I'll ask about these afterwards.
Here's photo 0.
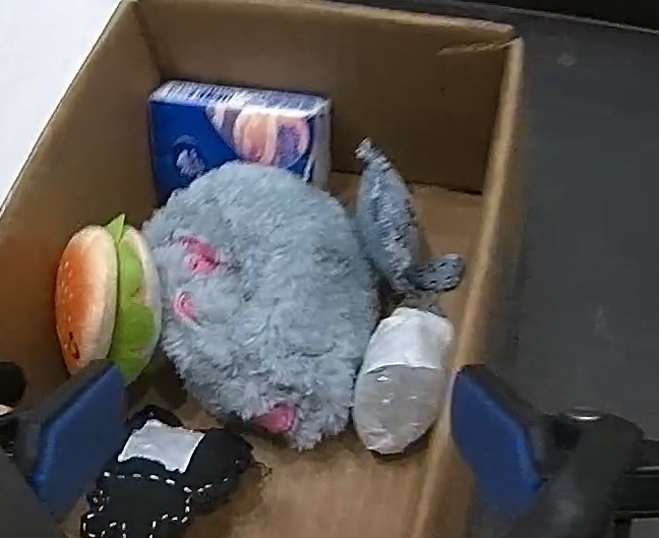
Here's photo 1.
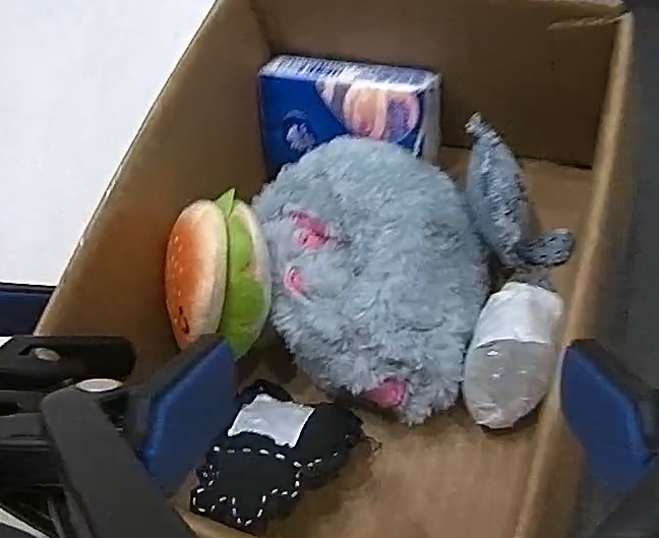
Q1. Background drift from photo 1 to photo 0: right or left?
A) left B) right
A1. A)

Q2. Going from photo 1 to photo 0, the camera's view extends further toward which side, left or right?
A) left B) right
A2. B)

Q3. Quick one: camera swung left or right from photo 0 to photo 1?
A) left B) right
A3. A)

